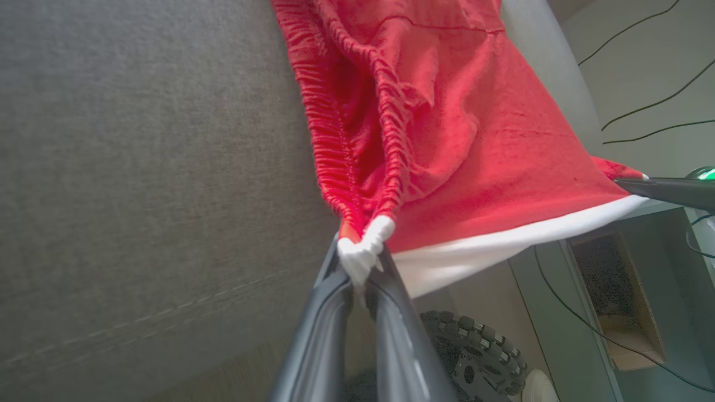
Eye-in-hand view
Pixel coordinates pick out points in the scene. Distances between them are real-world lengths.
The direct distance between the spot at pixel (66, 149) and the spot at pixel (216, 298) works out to 71 mm.
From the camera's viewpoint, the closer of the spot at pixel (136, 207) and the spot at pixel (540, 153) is the spot at pixel (136, 207).
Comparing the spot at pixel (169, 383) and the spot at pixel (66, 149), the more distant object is the spot at pixel (169, 383).
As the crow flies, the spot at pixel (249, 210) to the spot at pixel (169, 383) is 78 mm.
